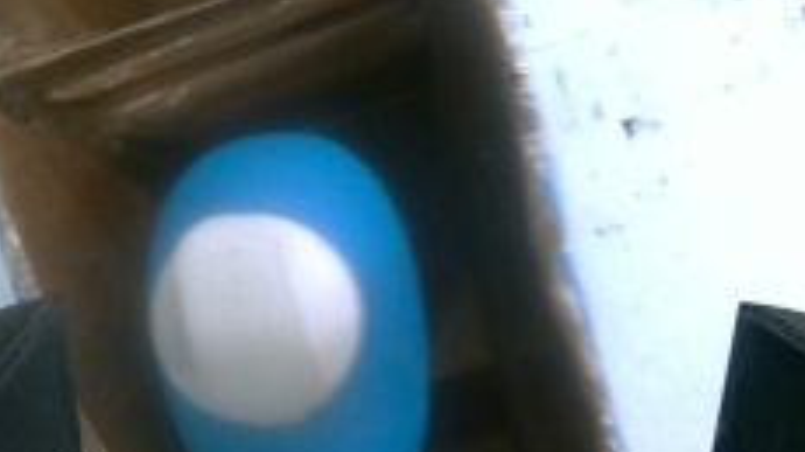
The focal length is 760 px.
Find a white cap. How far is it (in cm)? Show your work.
Position in the image: (257, 320)
Edges: (152, 320), (362, 320)
Size in pixels = 362 - 152 = 210 px
Physical size: about 3.2 cm
Distance from the camera = focal length * physical size / size in pixels = 760 * 3.2 / 210 = 11.6 cm
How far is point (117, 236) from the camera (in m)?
0.193
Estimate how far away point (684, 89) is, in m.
0.294
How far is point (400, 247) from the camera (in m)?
0.143
